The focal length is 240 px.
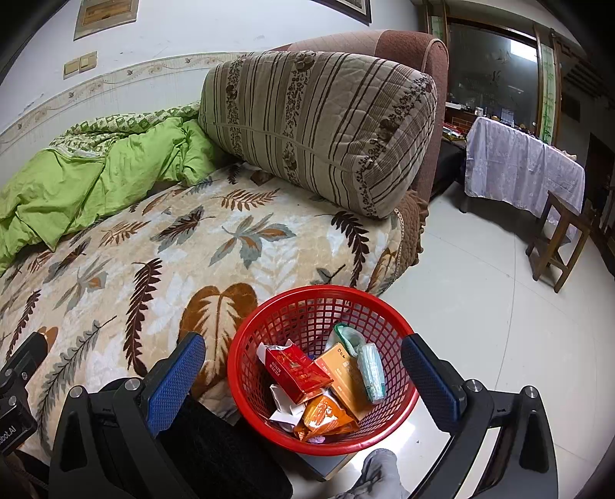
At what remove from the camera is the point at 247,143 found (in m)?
0.629

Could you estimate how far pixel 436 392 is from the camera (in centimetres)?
6.8

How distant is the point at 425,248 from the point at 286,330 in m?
1.044

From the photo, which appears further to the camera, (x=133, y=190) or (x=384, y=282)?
(x=133, y=190)

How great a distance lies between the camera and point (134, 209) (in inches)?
22.95

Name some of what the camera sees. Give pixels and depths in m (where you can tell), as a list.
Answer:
- orange wrapper [323,416]: 0.246 m
- wooden stool [557,238]
- orange box [346,378]: 0.276 m
- red carton [296,368]: 0.252 m
- green pack [371,370]: 0.249 m
- red mesh basket [284,318]

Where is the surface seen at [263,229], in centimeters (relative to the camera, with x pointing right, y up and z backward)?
(-7.5, 6.5, -43.2)

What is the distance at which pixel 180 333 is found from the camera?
0.257 metres

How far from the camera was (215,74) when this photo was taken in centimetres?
53.5

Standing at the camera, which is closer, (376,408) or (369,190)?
(376,408)

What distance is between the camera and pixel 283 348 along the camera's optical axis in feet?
0.926

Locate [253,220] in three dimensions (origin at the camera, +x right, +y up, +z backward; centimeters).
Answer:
(-10.2, 9.0, -46.6)

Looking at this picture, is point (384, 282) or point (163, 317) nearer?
point (163, 317)

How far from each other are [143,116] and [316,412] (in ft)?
3.482

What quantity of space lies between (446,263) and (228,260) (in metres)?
1.048

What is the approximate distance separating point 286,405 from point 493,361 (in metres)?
0.789

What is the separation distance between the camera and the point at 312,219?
0.456 m

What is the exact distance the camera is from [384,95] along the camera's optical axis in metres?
0.304
